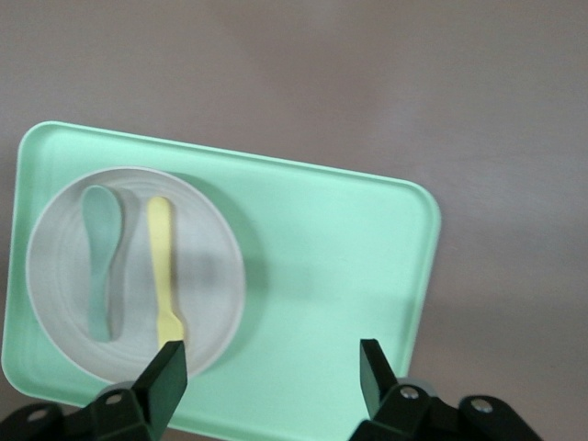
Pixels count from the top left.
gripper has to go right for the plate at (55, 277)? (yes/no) No.
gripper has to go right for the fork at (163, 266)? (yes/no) No.
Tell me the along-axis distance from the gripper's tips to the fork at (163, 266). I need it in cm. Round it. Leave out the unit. 16
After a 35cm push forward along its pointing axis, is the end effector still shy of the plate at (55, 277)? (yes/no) No.
